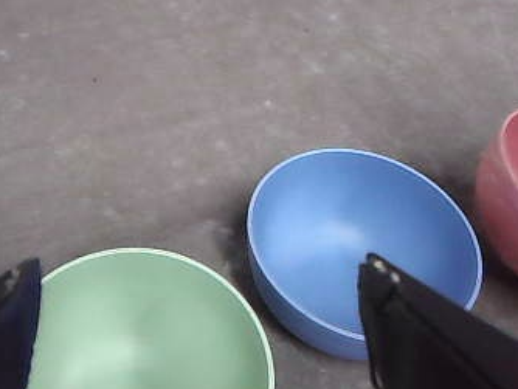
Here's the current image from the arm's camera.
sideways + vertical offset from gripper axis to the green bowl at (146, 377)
Left by 3.5 centimetres and down by 22.0 centimetres
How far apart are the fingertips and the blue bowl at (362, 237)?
40.1 centimetres
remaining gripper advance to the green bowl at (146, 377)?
24.2 centimetres
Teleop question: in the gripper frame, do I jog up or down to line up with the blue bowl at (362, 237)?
Down
